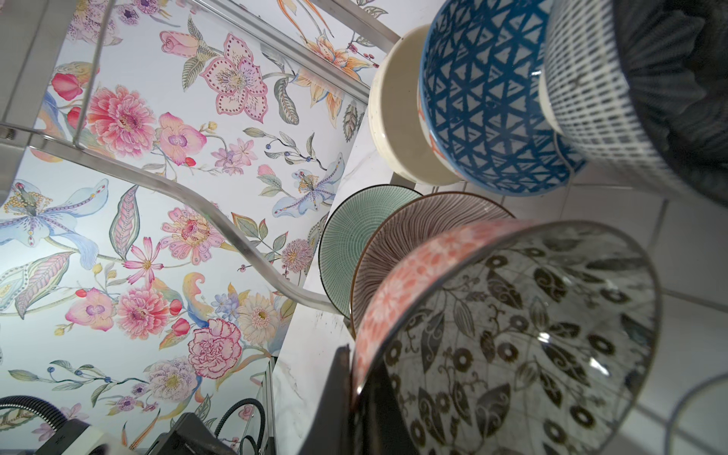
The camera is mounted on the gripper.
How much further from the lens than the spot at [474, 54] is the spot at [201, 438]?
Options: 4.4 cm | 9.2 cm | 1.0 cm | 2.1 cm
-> 9.2 cm
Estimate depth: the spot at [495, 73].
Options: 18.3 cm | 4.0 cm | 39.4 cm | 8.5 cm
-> 18.3 cm
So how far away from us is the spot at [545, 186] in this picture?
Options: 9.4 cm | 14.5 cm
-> 14.5 cm
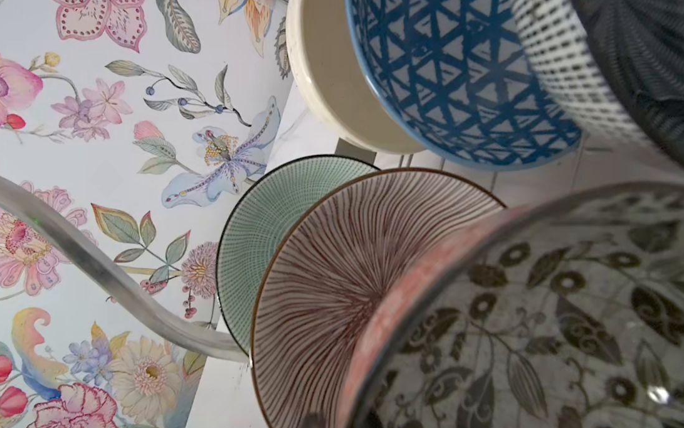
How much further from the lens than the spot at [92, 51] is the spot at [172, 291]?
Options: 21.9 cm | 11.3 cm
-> 11.3 cm
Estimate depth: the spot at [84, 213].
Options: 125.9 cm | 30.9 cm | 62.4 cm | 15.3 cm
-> 62.4 cm
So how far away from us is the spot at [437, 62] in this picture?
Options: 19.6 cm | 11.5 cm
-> 19.6 cm
